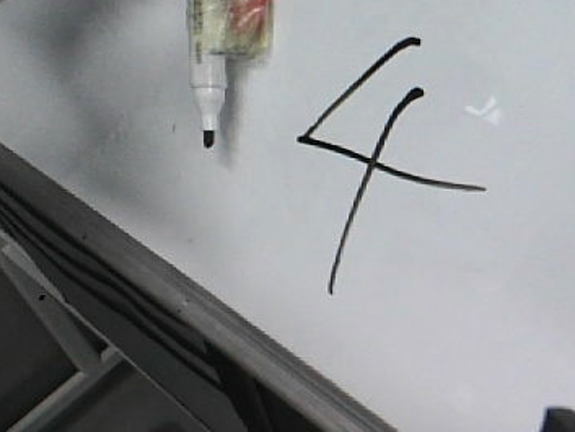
Query: Which has the lower depth value, the point at [517, 92] or the point at [362, 230]? Return JSON.
Result: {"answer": "point at [517, 92]"}
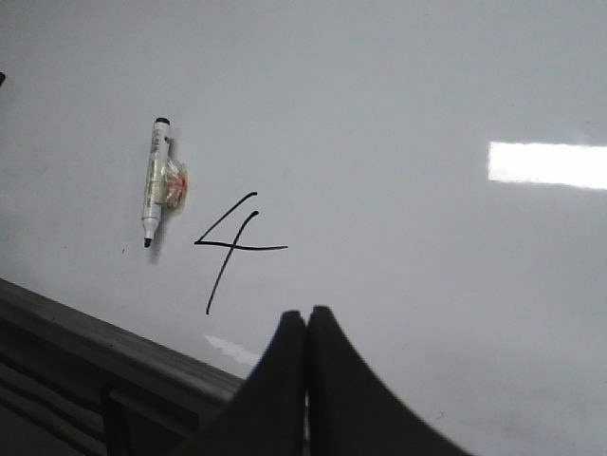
Query: Which has the lower depth value, the point at [260, 397] or the point at [125, 104]? Return JSON.
Result: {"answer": "point at [260, 397]"}
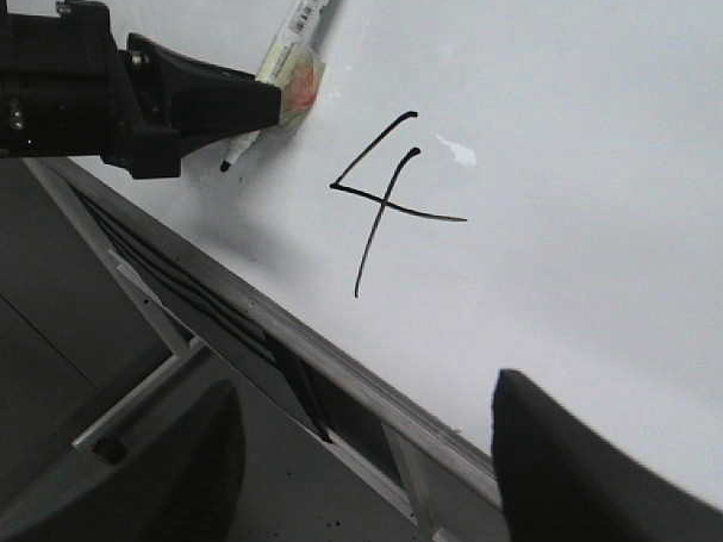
Query: Which has the lower depth value, the point at [306, 306] or the point at [131, 399]? Return JSON.
Result: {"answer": "point at [306, 306]"}
